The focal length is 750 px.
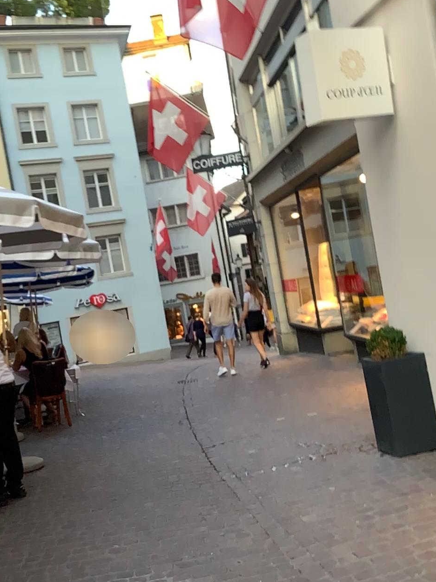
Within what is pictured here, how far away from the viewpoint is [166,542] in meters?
4.29

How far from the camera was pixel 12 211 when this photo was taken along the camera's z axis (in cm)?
378

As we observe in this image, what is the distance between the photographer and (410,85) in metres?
4.99

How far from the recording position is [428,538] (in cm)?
374

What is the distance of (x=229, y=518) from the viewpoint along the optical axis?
4558 millimetres

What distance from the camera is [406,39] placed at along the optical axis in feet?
16.3

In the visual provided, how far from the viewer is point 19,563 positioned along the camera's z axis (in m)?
4.29
